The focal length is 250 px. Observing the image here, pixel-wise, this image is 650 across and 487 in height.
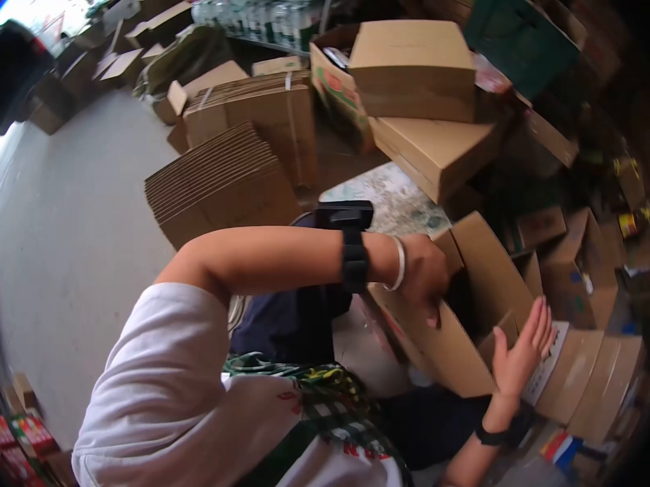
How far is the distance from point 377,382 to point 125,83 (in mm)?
2164

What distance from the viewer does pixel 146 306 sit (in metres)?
0.17

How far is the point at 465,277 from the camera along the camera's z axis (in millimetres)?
393

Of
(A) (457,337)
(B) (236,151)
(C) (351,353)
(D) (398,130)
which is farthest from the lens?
(C) (351,353)

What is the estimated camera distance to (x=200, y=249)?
8.86 inches

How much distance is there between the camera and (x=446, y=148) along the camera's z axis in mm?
467

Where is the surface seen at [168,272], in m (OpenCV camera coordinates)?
(-0.154, 0.029, 0.212)

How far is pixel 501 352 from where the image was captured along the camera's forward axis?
275 mm

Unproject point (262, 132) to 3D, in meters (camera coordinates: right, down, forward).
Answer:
(-0.196, -0.356, 0.731)

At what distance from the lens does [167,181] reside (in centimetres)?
63.9

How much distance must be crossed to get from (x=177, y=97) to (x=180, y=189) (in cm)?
43.3

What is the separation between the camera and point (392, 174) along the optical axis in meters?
0.66

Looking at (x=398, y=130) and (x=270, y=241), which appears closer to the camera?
(x=270, y=241)

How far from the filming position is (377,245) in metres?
0.25

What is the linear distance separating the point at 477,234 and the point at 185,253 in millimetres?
372

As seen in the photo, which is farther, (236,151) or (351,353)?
(351,353)

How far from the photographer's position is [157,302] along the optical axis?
173 millimetres

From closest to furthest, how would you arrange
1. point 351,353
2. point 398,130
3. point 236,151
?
1. point 398,130
2. point 236,151
3. point 351,353

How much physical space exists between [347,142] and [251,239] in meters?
0.74

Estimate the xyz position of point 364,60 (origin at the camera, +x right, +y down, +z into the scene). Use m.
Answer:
(0.090, -0.377, 0.413)

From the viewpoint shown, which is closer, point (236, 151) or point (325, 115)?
point (236, 151)

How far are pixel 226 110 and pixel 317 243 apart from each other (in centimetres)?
63.9

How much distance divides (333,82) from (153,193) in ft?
2.16
